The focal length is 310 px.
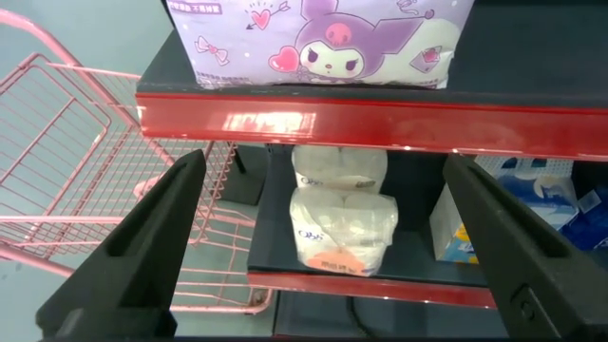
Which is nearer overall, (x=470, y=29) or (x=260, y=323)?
(x=470, y=29)

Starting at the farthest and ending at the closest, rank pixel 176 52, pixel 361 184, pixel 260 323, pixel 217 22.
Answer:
1. pixel 260 323
2. pixel 361 184
3. pixel 176 52
4. pixel 217 22

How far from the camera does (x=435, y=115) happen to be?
23.8cm

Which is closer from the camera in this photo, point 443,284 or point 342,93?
point 342,93

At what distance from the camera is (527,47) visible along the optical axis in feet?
0.864

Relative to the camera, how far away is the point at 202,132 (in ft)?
0.871

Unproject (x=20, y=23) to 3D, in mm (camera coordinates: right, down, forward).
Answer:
(-502, -269, 548)

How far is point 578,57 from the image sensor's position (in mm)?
252

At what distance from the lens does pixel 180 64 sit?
0.890ft

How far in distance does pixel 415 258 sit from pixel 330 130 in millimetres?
438

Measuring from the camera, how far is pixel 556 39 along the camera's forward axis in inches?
10.51

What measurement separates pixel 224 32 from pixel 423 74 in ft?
0.461

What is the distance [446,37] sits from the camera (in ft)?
0.647

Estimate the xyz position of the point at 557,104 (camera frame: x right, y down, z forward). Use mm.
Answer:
(189, -52, 228)

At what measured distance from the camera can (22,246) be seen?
544 mm

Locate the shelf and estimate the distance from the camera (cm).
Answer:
(381,123), 24.4 cm

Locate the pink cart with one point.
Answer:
(57,190)

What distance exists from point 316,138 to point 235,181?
107.5 centimetres

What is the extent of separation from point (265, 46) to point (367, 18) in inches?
2.66
